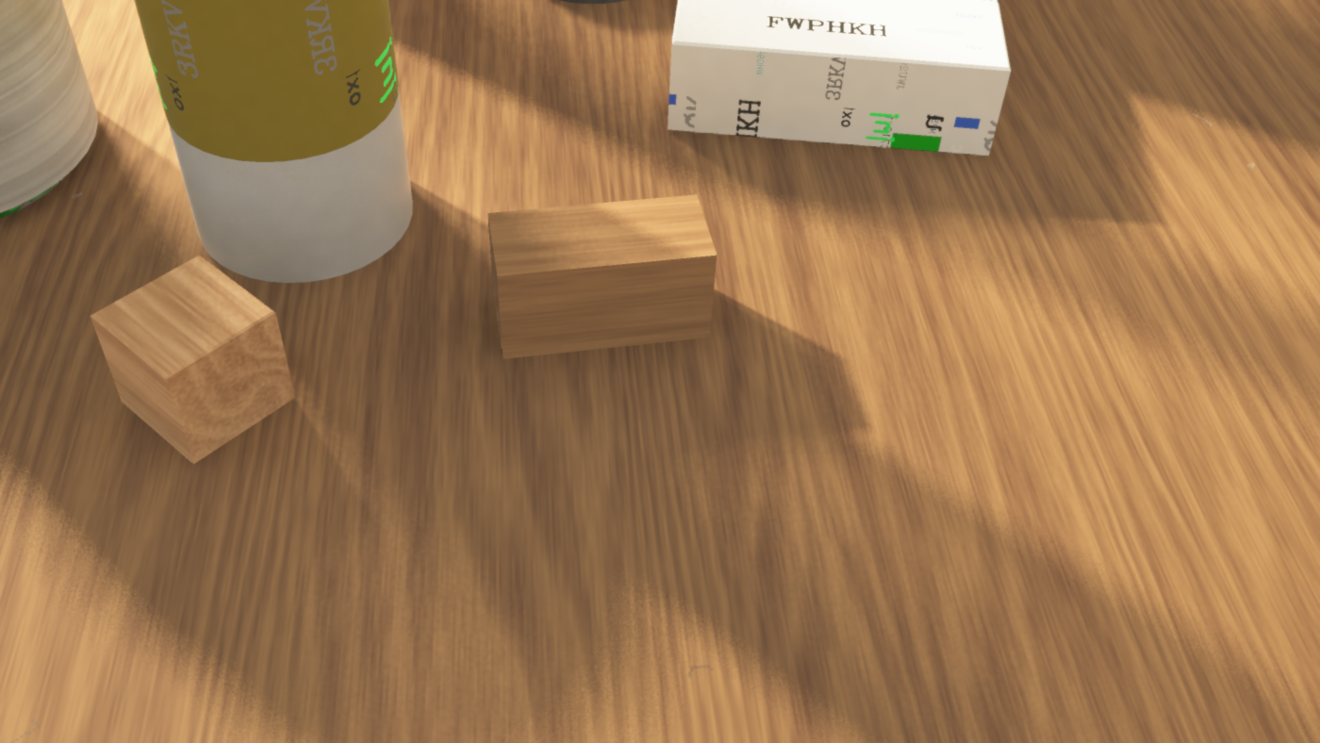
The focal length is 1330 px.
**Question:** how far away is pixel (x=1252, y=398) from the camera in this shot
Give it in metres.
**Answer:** 0.342

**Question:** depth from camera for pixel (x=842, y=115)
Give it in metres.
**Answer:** 0.405

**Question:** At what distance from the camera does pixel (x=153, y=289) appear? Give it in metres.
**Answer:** 0.312

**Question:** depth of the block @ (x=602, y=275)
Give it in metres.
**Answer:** 0.328

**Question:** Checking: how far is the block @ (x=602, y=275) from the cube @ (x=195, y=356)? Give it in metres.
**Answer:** 0.097

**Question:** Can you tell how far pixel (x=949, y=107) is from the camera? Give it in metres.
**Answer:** 0.399

